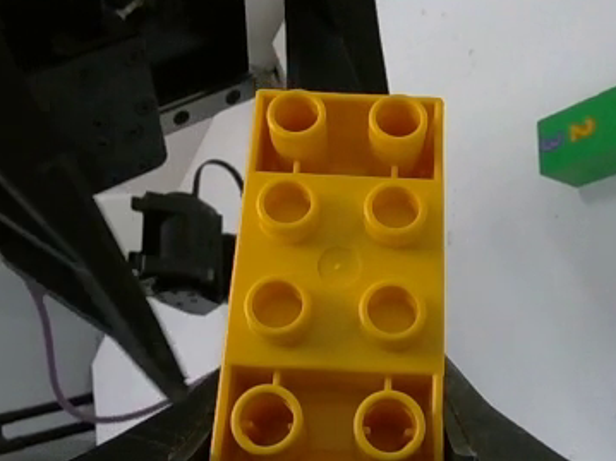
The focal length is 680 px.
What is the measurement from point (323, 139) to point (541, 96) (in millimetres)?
331

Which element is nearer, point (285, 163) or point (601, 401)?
point (285, 163)

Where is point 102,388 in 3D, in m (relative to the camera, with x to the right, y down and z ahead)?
(-0.320, 0.248, 1.069)

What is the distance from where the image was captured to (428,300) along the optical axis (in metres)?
0.094

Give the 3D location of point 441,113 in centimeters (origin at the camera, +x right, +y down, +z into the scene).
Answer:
(2.2, -1.9, 10.9)

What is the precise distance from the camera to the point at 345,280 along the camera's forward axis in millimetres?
97

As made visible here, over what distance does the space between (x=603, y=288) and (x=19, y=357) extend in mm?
2380

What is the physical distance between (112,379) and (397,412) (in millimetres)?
1010

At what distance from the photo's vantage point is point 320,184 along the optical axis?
4.11 inches

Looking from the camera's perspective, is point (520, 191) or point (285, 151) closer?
point (285, 151)

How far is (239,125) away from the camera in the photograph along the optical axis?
77.5cm

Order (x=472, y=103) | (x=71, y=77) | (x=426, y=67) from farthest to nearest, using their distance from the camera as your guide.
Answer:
1. (x=426, y=67)
2. (x=472, y=103)
3. (x=71, y=77)

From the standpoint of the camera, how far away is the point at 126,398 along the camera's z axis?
37.78 inches

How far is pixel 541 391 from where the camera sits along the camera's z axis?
359 millimetres

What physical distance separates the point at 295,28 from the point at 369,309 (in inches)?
5.34

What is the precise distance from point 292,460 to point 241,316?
2.1 cm

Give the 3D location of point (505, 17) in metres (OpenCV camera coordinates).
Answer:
(0.131, -0.140, 0.443)

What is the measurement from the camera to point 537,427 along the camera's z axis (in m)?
0.355

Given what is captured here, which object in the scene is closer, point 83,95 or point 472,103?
point 83,95

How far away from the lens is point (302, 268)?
0.324ft

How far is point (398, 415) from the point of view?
90mm

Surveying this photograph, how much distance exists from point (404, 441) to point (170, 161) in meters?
0.806

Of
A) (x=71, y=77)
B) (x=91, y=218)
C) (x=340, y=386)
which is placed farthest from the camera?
(x=71, y=77)
